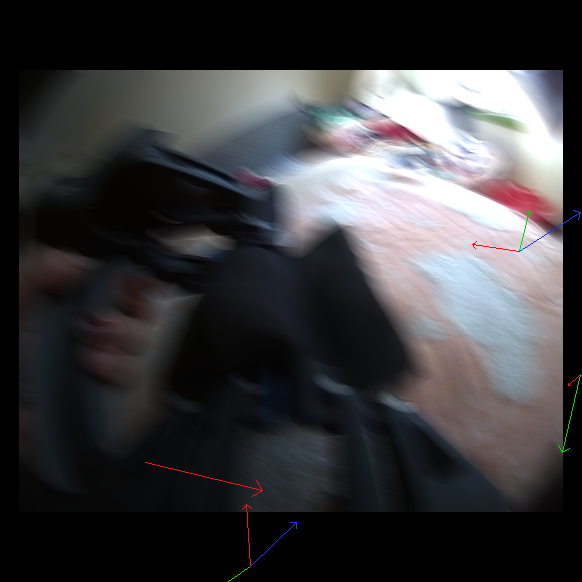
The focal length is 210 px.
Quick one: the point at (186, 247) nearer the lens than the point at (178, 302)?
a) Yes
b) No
b) No
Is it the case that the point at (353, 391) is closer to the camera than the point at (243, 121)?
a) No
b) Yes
b) Yes
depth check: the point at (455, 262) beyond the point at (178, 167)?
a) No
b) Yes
b) Yes
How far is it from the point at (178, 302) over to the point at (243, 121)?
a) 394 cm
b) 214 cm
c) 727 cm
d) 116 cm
b) 214 cm
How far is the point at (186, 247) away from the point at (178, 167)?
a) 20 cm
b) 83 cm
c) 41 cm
b) 83 cm
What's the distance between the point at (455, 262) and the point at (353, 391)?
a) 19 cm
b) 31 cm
a) 19 cm
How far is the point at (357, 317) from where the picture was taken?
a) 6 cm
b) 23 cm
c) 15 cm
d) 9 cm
c) 15 cm
